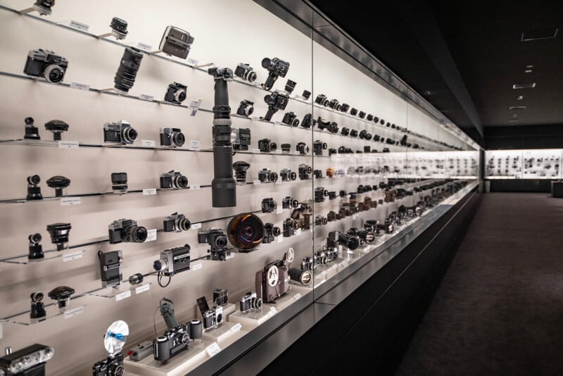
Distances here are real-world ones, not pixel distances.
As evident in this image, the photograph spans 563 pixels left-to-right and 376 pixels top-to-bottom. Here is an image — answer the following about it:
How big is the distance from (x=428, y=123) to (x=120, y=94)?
7.50 metres

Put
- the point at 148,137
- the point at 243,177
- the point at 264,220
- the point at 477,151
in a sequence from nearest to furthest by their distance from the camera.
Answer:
the point at 148,137 < the point at 243,177 < the point at 264,220 < the point at 477,151

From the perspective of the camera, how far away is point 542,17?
545 cm

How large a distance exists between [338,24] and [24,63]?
225 centimetres

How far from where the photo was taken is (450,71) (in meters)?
6.74

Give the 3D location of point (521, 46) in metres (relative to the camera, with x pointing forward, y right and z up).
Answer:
(6.81, 3.97, 2.35)

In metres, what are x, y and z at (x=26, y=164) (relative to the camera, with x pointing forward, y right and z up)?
(1.74, -1.08, 0.10)

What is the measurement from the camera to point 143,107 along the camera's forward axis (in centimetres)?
228

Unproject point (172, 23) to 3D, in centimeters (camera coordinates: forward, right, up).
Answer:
(246, -65, 98)

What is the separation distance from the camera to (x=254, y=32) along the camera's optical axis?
325cm

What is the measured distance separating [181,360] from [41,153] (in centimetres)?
116

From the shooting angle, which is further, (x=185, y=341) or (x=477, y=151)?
(x=477, y=151)

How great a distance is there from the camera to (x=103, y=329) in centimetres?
208

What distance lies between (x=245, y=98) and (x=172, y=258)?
1.41 m

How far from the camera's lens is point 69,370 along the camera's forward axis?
76.0 inches

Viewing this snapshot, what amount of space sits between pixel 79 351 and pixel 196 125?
1.43 m

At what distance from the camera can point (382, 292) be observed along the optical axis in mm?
3410

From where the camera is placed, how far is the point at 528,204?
16.4 meters

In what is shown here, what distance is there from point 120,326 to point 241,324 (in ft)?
2.78

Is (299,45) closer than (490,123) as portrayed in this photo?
Yes

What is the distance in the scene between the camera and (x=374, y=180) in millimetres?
5539

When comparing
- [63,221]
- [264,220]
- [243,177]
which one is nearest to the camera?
[63,221]

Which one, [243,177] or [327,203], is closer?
[243,177]
